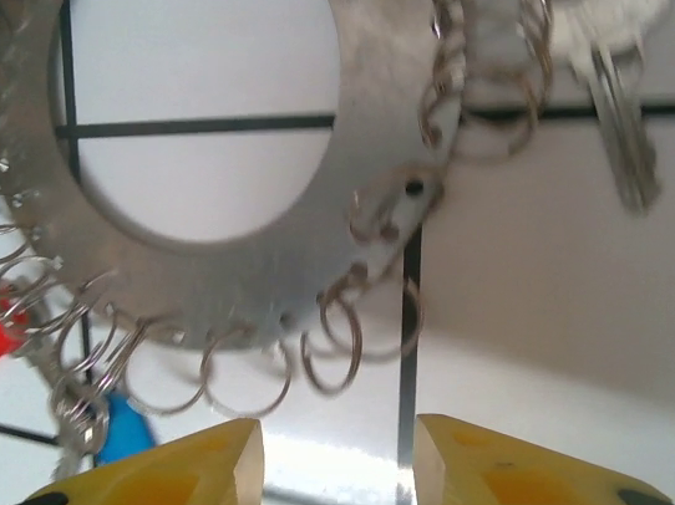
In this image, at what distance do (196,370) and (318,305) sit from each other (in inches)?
1.69

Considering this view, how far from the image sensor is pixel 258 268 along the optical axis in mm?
127

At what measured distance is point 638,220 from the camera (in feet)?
0.33

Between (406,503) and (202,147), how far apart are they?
10.5cm

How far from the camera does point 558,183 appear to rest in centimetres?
10.3

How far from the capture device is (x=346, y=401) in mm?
124

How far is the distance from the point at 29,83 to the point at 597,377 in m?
0.17

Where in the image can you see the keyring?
(396, 93)

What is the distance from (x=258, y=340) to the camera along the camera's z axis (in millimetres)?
130

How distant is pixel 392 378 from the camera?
12.0cm

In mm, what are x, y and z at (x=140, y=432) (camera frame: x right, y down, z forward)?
(-60, 54, 146)

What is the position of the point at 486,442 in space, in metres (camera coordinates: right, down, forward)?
(0.023, 0.030, 0.077)

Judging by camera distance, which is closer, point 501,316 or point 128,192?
point 501,316

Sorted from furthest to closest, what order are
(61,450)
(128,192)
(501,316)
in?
(61,450)
(128,192)
(501,316)

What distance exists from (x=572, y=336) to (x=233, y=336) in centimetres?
8.3

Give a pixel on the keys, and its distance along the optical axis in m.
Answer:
[620,93], 0.097 m

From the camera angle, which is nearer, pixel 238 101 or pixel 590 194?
pixel 590 194

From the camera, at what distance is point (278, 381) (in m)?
0.13

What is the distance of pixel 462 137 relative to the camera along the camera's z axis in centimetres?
10.8
